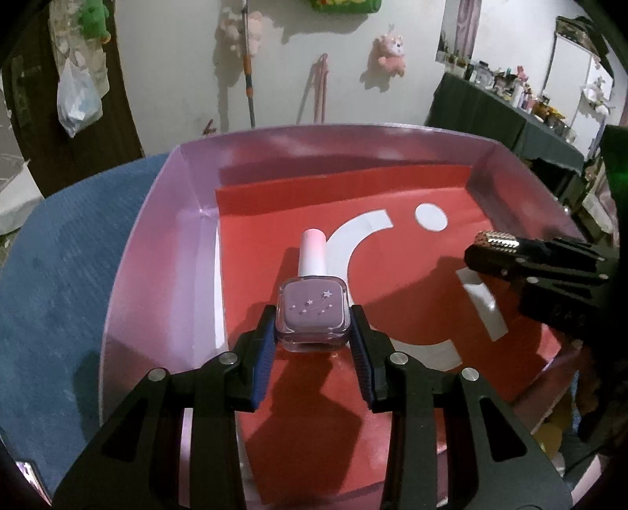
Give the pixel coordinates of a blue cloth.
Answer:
(58, 275)

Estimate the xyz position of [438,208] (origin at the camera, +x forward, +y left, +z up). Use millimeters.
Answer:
(207, -121, 40)

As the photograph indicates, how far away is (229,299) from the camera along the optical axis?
14.8 cm

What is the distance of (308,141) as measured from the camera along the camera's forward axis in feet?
0.553

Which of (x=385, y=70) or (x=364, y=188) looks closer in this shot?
(x=364, y=188)

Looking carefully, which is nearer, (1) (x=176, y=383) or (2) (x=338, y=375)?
(1) (x=176, y=383)

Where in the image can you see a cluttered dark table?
[510, 114]

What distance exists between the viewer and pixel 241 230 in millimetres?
182

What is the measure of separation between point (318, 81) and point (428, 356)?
52.53 inches

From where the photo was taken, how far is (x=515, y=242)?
13.6cm

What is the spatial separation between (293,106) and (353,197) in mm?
1213

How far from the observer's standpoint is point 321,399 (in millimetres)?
113

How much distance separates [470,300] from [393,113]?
1.483m

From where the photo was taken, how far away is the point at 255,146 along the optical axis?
16.2 centimetres

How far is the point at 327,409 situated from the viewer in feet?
0.356

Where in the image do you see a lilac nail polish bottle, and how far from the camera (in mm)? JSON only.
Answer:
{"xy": [312, 314], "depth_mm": 110}

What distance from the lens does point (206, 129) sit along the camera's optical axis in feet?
3.730

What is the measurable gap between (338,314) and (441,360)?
81mm

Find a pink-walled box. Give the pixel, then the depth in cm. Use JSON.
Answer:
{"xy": [157, 243], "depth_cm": 11.0}

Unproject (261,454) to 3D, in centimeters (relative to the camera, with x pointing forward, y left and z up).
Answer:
(9.0, 2.5, -10.5)

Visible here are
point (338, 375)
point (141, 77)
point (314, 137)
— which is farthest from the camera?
point (141, 77)
